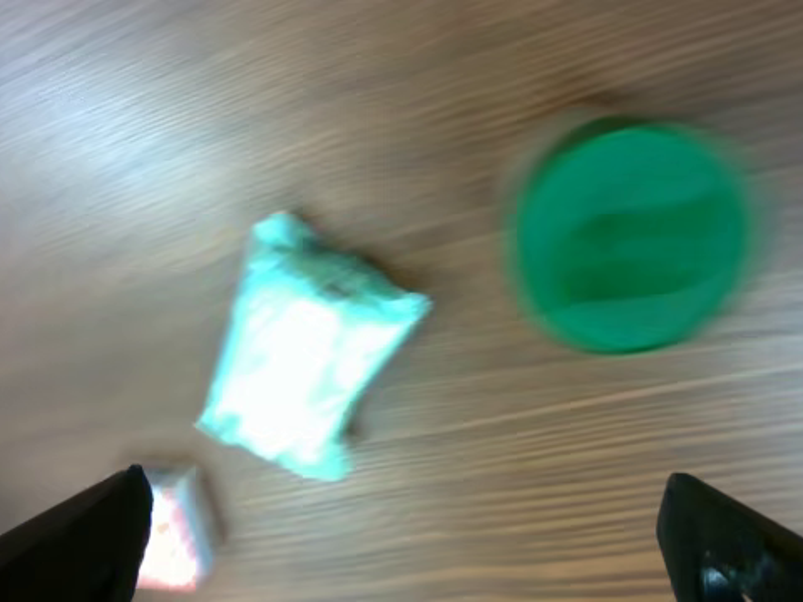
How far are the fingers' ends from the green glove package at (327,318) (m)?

0.145 metres

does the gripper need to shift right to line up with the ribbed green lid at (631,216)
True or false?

true

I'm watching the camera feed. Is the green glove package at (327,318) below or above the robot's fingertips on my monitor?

above

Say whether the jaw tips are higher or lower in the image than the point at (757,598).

higher

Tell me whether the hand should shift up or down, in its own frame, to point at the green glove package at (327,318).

down

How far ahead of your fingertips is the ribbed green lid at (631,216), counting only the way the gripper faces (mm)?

68 millimetres

